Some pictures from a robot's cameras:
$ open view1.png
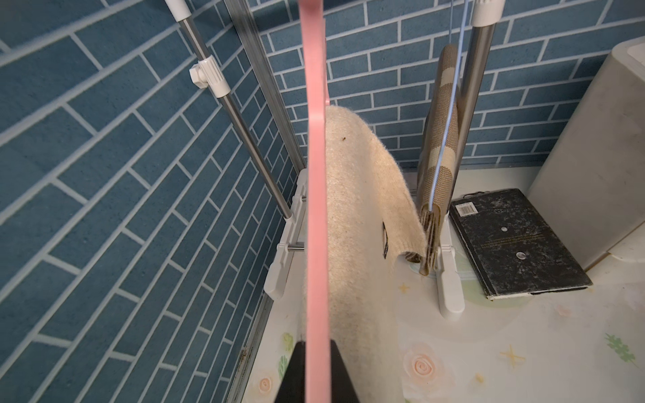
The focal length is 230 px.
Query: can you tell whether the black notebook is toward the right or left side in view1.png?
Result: Right.
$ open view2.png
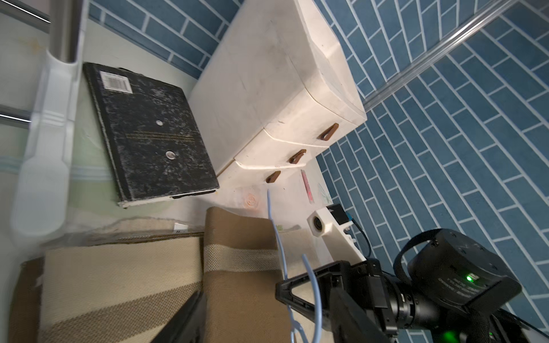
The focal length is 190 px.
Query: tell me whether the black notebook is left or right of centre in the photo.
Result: Left.
